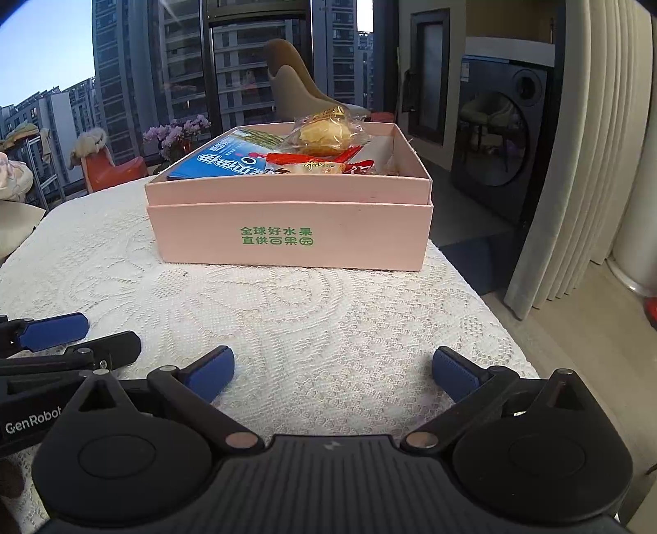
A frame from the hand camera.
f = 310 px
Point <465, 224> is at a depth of 137.8 cm.
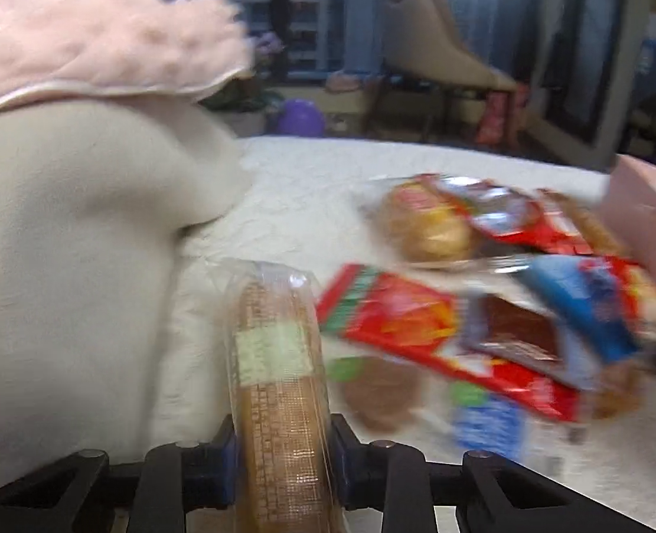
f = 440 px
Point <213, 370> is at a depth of 19.8 cm.
